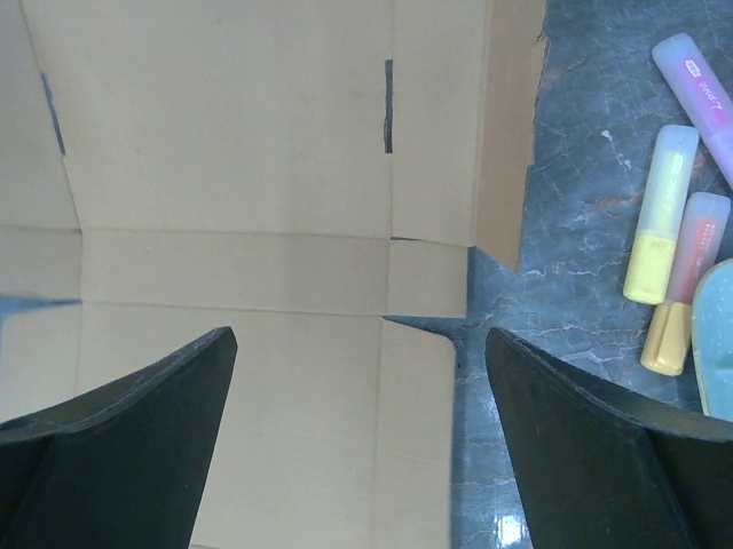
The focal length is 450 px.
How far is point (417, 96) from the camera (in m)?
0.338
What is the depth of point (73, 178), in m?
0.398
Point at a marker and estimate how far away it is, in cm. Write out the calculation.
Pixel: (668, 182)
Opposite edges: (642, 302), (680, 126)
Size in the image = sqrt((680 - 642)**2 + (302 - 126)**2) = 180 px
Real size ~ 11.8 cm
Distance from the camera = focal length * real size / size in the image = 450 * 11.8 / 180 = 29.5 cm
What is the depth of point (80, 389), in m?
0.375
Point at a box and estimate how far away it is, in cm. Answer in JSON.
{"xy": [283, 172], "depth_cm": 35.5}
